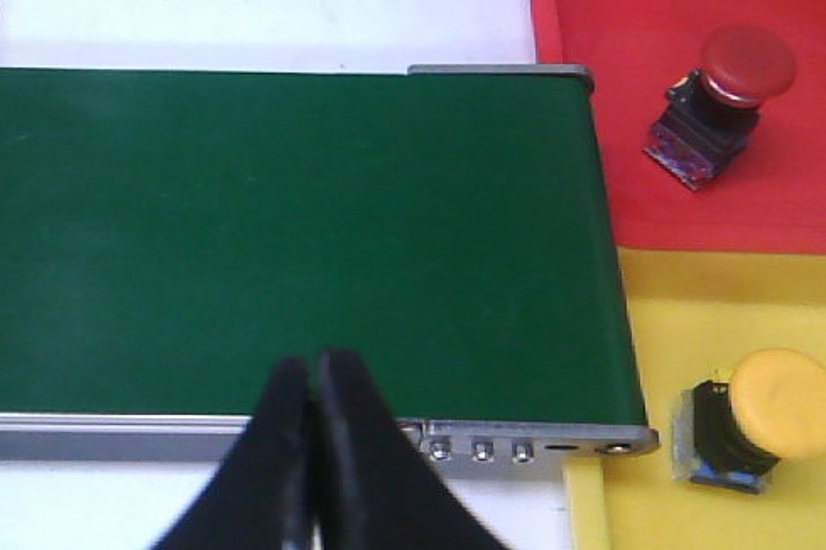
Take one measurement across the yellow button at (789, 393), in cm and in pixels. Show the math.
Real size ≈ 3.6 cm
Opposite edges: (789, 350), (789, 458)
Size in the image = 458 − 350 = 108 px
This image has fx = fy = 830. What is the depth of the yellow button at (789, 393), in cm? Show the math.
Distance from the camera = focal length × real size ÷ size in the image = 830 × 3.6 ÷ 108 = 27.7 cm
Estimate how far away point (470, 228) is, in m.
0.321
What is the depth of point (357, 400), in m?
0.097
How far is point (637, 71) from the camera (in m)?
0.443
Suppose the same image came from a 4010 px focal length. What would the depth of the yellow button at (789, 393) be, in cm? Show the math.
Distance from the camera = focal length × real size ÷ size in the image = 4010 × 3.6 ÷ 108 = 133.7 cm
